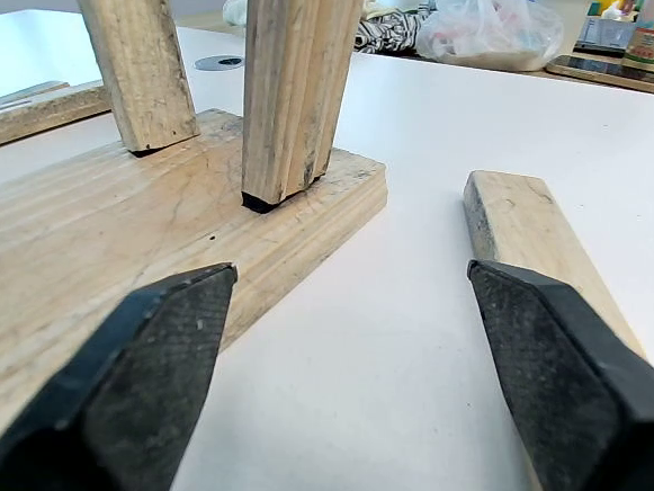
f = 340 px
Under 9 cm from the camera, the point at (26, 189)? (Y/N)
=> N
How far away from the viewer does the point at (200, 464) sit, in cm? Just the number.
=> 9.5
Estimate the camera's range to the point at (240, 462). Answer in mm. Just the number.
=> 95
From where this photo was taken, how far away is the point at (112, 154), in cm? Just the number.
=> 19.9
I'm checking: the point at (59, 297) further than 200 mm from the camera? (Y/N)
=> N
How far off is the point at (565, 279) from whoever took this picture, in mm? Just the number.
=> 117
